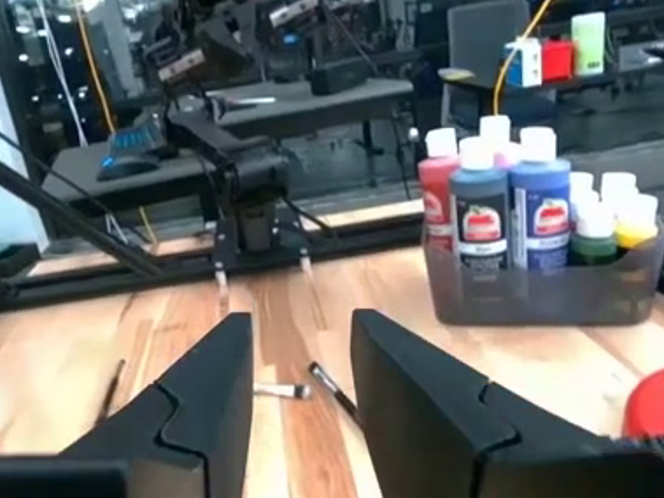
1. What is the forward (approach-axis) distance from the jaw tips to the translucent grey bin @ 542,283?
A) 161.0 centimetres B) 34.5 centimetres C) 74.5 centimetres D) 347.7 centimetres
B)
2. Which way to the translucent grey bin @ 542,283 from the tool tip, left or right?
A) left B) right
B)
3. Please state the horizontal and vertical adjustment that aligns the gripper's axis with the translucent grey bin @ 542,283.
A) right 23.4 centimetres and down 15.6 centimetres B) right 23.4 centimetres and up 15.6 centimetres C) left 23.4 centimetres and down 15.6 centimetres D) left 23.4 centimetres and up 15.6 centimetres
A)
